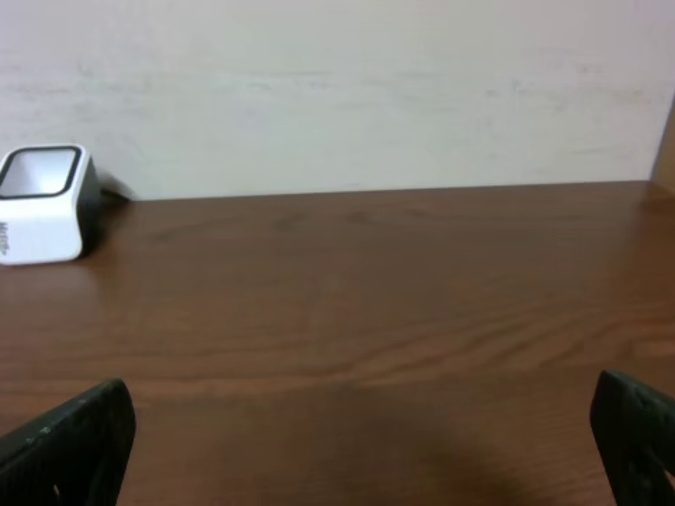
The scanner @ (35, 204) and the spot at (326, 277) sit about 277 mm from each other.
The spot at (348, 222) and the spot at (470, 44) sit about 250 mm from each other.
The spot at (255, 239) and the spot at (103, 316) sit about 172 mm from each other.
